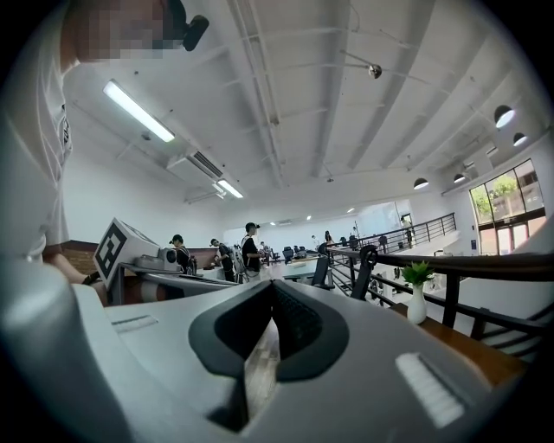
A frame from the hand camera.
the surface at x=272, y=182 camera range: 4.72 m
distance between the surface at x=202, y=106 and the surface at x=321, y=225: 5.31 m
proximity winner the surface at x=321, y=225 vs the surface at x=375, y=118: The surface at x=375, y=118
measured depth of the surface at x=324, y=202: 4.70 m
camera-nearest of the surface at x=222, y=144 and the surface at x=202, y=106: The surface at x=202, y=106
distance camera to the surface at x=359, y=118: 2.38 m
Distance (the surface at x=359, y=118, the surface at x=375, y=118): 0.48 m
